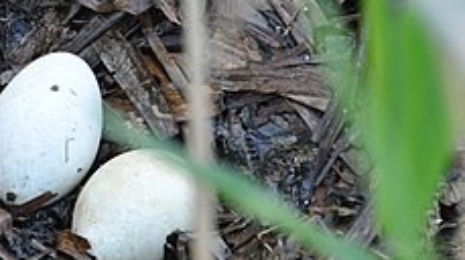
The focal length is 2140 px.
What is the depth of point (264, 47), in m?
0.696
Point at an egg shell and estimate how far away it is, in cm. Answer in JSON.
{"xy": [43, 131], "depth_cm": 65.2}
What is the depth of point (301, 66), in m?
0.687
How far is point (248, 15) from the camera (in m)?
0.702
